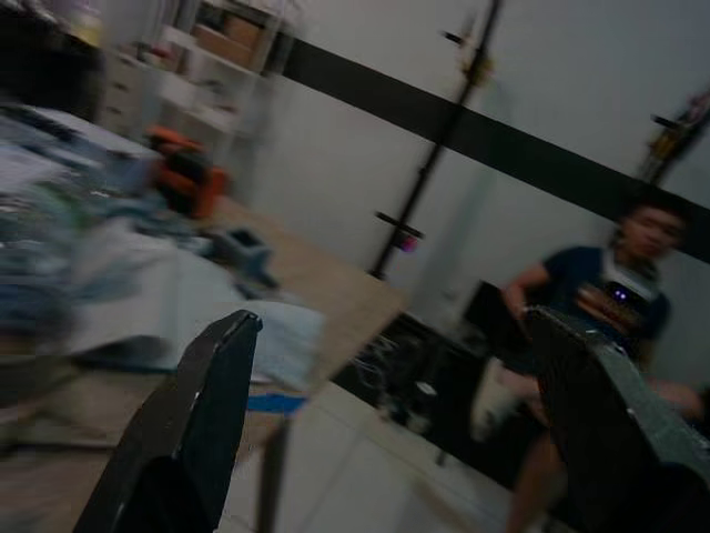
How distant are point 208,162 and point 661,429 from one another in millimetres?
729

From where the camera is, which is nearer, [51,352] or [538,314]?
[538,314]

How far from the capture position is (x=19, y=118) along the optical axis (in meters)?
0.63

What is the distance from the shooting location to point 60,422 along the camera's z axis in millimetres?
271

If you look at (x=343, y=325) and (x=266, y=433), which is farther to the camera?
(x=343, y=325)

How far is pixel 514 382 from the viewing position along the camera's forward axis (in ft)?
4.01

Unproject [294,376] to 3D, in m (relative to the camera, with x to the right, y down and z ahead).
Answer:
(-0.060, 0.106, 0.409)

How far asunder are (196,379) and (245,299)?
437mm

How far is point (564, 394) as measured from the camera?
0.09 metres

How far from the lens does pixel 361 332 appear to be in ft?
1.87

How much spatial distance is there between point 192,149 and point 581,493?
30.22 inches

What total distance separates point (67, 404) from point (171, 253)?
226 mm

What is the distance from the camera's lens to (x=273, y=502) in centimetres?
76.1

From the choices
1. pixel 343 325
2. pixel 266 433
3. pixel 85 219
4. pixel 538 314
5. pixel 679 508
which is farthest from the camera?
pixel 343 325

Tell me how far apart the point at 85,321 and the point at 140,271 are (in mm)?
85

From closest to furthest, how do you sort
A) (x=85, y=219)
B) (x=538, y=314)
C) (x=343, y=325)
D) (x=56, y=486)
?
(x=538, y=314)
(x=56, y=486)
(x=85, y=219)
(x=343, y=325)

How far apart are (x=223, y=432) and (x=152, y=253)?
1.361ft

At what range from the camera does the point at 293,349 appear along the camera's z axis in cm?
43.3

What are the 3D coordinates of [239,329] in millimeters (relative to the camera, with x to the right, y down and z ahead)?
(-26, 15, 96)

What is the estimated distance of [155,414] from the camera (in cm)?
7.3

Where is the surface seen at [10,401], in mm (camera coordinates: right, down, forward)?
(-194, 79, 248)

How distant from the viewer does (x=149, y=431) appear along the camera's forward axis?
7.0cm

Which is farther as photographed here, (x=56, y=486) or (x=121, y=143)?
(x=121, y=143)
